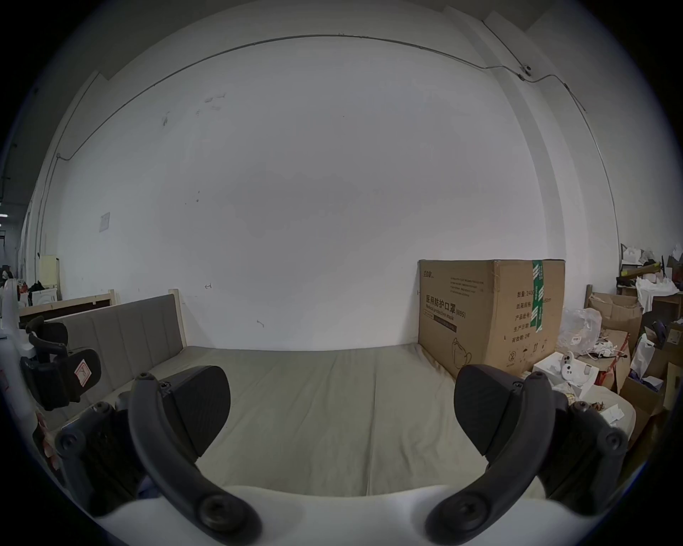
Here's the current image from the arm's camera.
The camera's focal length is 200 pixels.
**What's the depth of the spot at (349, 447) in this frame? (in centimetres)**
41.1 cm

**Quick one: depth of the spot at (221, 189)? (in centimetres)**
103.2 cm

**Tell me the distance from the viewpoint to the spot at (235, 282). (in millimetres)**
1066 mm

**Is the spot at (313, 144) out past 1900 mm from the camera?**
no

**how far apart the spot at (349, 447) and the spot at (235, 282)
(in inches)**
39.4 in

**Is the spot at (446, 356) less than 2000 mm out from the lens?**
yes

